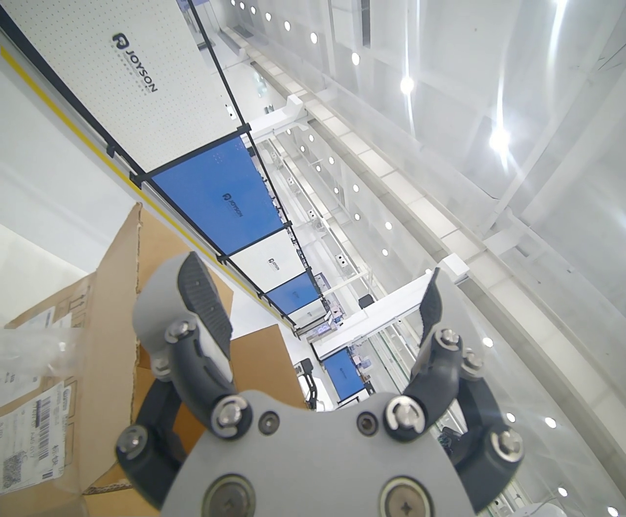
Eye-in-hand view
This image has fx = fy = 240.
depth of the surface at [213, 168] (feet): 8
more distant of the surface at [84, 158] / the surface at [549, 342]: surface at [549, 342]
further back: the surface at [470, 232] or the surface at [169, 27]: surface at [470, 232]
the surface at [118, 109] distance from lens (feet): 5
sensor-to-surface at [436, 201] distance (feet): 26
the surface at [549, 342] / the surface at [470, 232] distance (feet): 12
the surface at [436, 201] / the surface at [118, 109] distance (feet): 28
